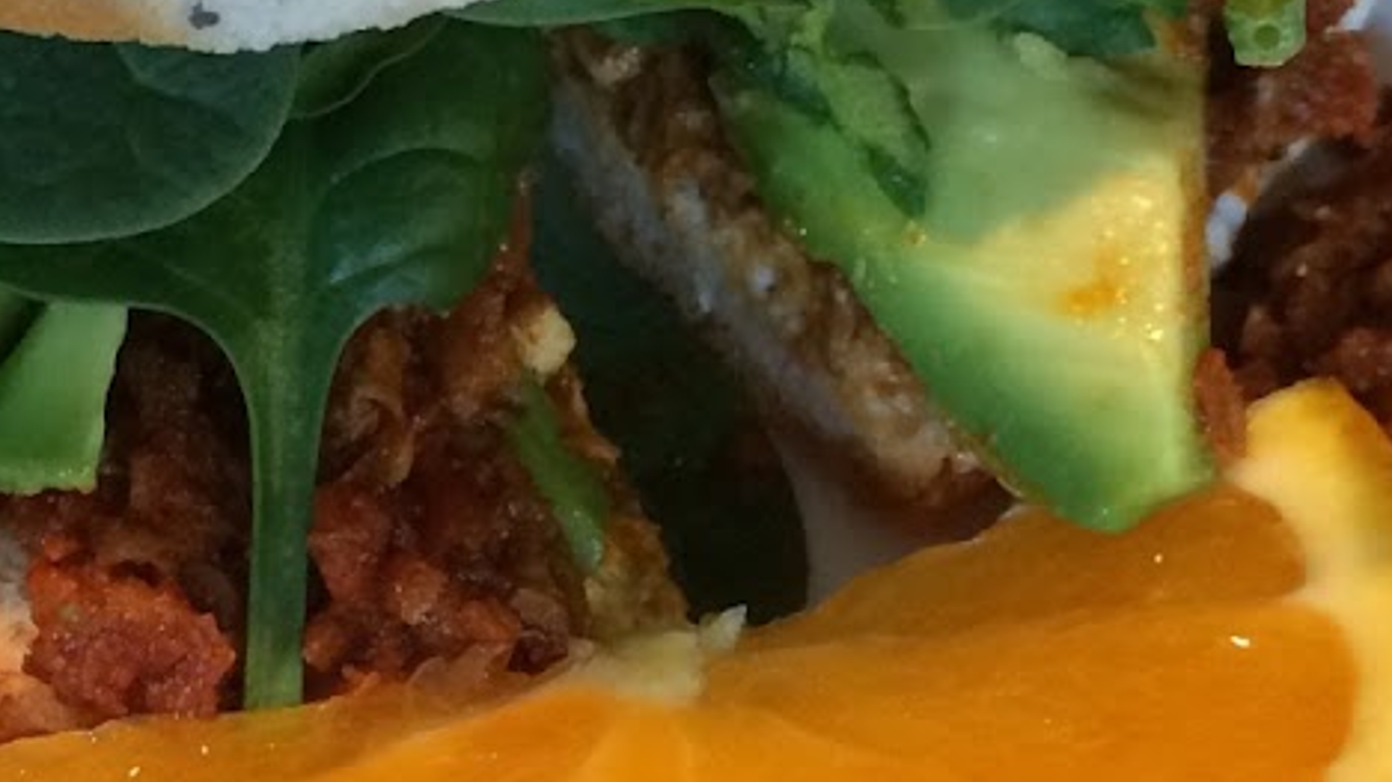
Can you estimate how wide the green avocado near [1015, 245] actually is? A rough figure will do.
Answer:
~2 centimeters
